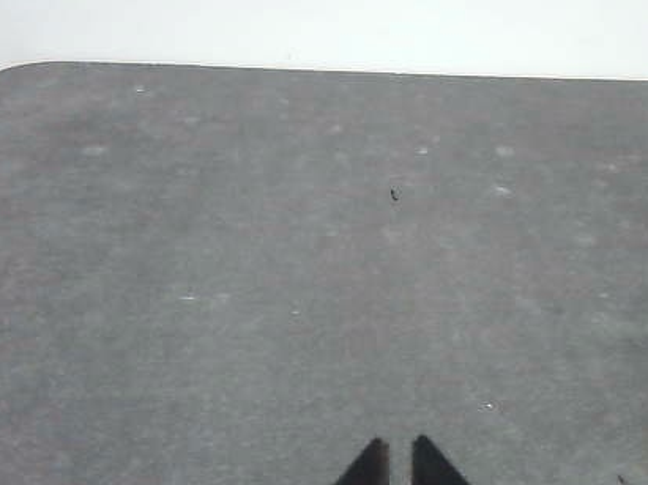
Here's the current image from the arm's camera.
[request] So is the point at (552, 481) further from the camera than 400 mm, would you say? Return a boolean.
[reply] false
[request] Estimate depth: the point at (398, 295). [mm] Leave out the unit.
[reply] 379
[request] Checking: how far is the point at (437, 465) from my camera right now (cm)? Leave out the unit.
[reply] 10.6
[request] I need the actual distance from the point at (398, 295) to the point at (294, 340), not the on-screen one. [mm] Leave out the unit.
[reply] 67
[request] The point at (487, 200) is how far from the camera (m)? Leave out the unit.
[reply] 0.480
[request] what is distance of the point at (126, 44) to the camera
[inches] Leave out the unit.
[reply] 28.1
